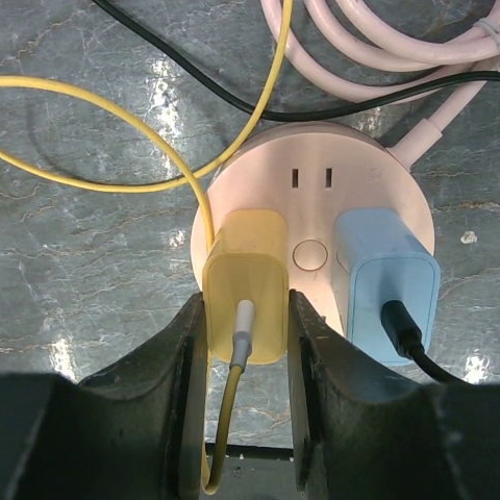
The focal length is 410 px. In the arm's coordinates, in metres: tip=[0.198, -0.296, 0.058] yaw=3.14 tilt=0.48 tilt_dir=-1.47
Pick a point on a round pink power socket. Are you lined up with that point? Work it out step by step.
Round pink power socket: at (310, 199)
Spot straight below the gripper: (249, 302)
Error right in the image ≈ 0.023 m
Error up in the image ≈ 0.031 m
Image right, in the arm's axes = (cos(yaw), sin(yaw)) = (cos(3.14), sin(3.14)) = (-1.000, 0.002)
Image up, in the arm's axes = (-sin(yaw), cos(yaw)) = (-0.002, -1.000)
Move = error right × image right + error up × image up = 0.023 × (-1.000, 0.002) + 0.031 × (-0.002, -1.000) = (-0.023, -0.031) m
New position = tip + move = (0.198, -0.296) + (-0.023, -0.031) = (0.175, -0.327) m
Distance to move = √((-0.023)² + (-0.031)²) = 0.039 m
Lined up (within 0.02 m)? 0.039 ≥ 0.02, so no
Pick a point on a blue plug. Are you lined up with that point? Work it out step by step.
Blue plug: at (389, 282)
Spot straight below the gripper: (249, 302)
Error right in the image ≈ 0.044 m
Error up in the image ≈ 0.017 m
Image right, in the arm's axes = (cos(yaw), sin(yaw)) = (cos(3.14), sin(3.14)) = (-1.000, 0.002)
Image up, in the arm's axes = (-sin(yaw), cos(yaw)) = (-0.002, -1.000)
Move = error right × image right + error up × image up = 0.044 × (-1.000, 0.002) + 0.017 × (-0.002, -1.000) = (-0.044, -0.017) m
New position = tip + move = (0.198, -0.296) + (-0.044, -0.017) = (0.154, -0.313) m
Distance to move = √((-0.044)² + (-0.017)²) = 0.047 m
Lined up (within 0.02 m)? 0.047 ≥ 0.02, so no
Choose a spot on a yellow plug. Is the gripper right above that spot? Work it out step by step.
Yellow plug: at (246, 282)
Spot straight below the gripper: (249, 302)
Error right in the image ≈ 0.001 m
Error up in the image ≈ 0.016 m
Image right, in the arm's axes = (cos(yaw), sin(yaw)) = (cos(3.14), sin(3.14)) = (-1.000, 0.002)
Image up, in the arm's axes = (-sin(yaw), cos(yaw)) = (-0.002, -1.000)
Move = error right × image right + error up × image up = 0.001 × (-1.000, 0.002) + 0.016 × (-0.002, -1.000) = (-0.001, -0.016) m
New position = tip + move = (0.198, -0.296) + (-0.001, -0.016) = (0.197, -0.312) m
Distance to move = √((-0.001)² + (-0.016)²) = 0.016 m
Lined up (within 0.02 m)? 0.016 < 0.02, so yes
